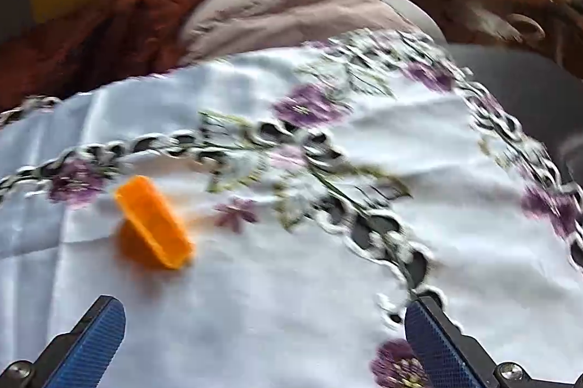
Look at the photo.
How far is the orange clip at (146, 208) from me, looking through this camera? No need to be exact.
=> I'd say 20 centimetres.
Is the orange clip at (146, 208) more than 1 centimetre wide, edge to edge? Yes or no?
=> yes
